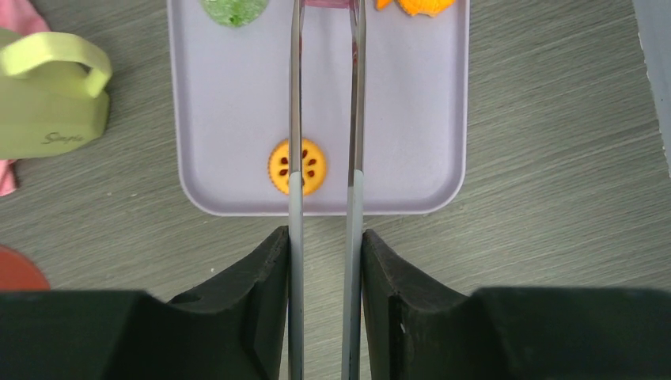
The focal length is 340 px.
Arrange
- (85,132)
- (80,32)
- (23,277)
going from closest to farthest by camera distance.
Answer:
(85,132) < (80,32) < (23,277)

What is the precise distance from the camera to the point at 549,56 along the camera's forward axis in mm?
258

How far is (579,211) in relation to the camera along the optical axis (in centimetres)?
27.0

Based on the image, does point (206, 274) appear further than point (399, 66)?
Yes

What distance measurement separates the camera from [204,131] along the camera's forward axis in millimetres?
273

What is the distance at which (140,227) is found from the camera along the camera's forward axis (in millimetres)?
289

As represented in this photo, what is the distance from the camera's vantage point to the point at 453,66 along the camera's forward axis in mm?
259

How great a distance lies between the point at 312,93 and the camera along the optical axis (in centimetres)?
26.7

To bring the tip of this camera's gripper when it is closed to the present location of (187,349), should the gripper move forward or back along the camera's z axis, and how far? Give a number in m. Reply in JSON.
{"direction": "back", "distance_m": 0.099}

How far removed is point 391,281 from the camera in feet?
0.281

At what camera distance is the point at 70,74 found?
0.225 meters

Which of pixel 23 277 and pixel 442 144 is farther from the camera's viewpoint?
pixel 23 277

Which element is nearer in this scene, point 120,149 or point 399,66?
point 399,66

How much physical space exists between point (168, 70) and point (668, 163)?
399mm

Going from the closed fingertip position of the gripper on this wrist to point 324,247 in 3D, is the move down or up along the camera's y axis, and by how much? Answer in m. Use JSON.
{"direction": "down", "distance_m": 0.026}

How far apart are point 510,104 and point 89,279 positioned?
381mm

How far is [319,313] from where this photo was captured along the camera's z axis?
11.46 inches

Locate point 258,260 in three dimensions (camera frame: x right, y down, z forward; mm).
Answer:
(-22, 20, 104)

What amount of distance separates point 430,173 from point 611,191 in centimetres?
14.3

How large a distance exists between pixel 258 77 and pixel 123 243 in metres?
0.182

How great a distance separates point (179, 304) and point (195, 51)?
0.252 m

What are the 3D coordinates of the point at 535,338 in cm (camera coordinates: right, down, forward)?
(1.9, 1.3, 3.1)

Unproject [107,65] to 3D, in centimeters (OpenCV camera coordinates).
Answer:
(-14.0, -8.0, 21.1)

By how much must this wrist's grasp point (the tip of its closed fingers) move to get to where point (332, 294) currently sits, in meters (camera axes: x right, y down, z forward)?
(0.004, 0.067, 0.139)

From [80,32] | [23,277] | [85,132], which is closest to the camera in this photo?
[85,132]

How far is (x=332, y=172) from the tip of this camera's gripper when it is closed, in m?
0.128

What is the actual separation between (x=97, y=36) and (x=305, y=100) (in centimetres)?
17.6
